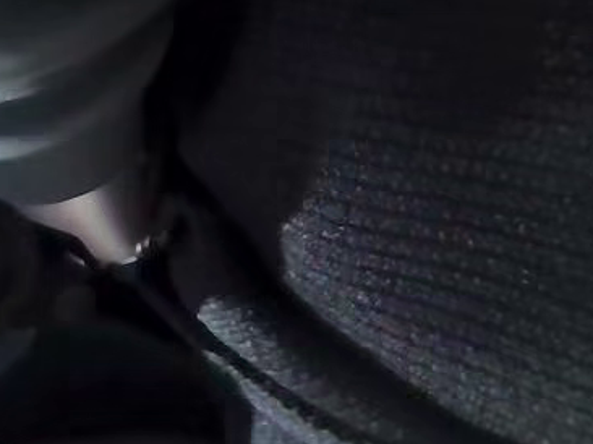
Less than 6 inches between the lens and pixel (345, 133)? Yes
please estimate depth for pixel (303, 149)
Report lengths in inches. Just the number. 2.6
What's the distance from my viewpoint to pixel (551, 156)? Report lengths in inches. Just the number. 2.5
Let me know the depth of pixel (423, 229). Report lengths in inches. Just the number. 2.5
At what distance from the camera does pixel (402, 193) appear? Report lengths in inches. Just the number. 2.5
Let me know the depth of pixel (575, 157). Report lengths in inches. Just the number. 2.5
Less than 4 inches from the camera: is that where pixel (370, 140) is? Yes
